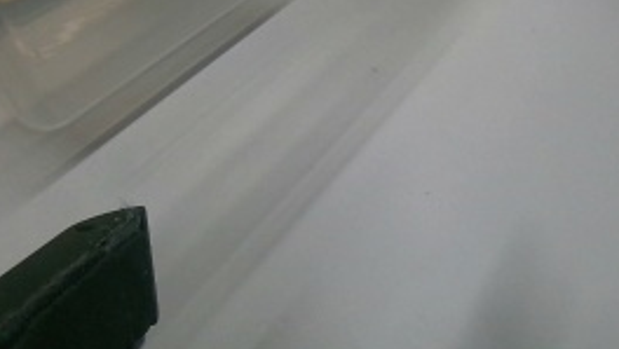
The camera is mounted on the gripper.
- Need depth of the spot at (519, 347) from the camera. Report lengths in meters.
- Somewhere near 0.127 m.
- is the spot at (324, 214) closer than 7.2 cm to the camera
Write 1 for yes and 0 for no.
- 0
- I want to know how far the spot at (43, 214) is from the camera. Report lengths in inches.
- Close to 5.9 in.
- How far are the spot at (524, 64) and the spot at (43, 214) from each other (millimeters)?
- Around 172 mm, point to point.
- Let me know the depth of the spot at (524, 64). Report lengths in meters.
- The spot at (524, 64) sits about 0.192 m away.
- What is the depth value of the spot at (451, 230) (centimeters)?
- Estimated at 14.8 cm.
